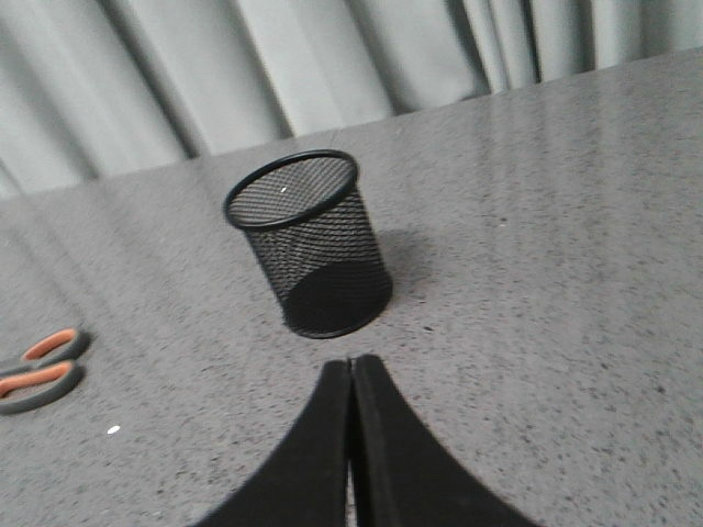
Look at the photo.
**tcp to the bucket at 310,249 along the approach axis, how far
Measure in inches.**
8.0 inches forward.

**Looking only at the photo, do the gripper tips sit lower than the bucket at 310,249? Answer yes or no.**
Yes.

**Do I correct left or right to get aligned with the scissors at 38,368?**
Pretty sure it's left.

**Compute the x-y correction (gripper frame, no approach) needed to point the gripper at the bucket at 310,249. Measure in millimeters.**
In the tool frame, pointing the fingers straight at the bucket at 310,249 calls for a shift of 25 millimeters to the left and 40 millimeters down.

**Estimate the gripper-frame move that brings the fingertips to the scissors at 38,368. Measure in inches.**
Move 9.3 inches to the left, 6.1 inches down and 10.1 inches forward.

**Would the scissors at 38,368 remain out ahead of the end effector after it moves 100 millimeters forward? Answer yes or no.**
Yes

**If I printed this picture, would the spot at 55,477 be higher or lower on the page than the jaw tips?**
In the picture, the spot at 55,477 appears lower than the jaw tips.

